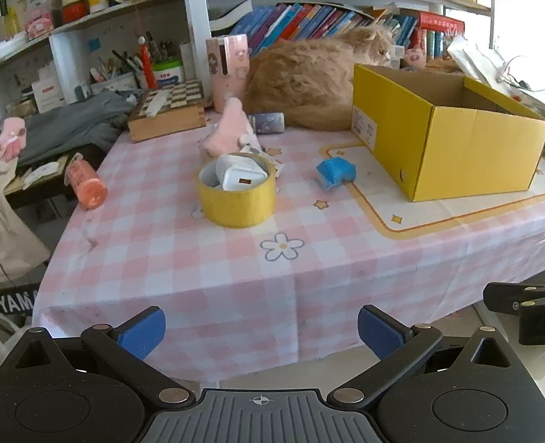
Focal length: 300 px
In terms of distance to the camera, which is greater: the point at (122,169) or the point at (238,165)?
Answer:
point at (122,169)
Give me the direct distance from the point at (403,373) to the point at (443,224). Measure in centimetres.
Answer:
27.1
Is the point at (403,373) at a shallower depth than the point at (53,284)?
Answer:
Yes
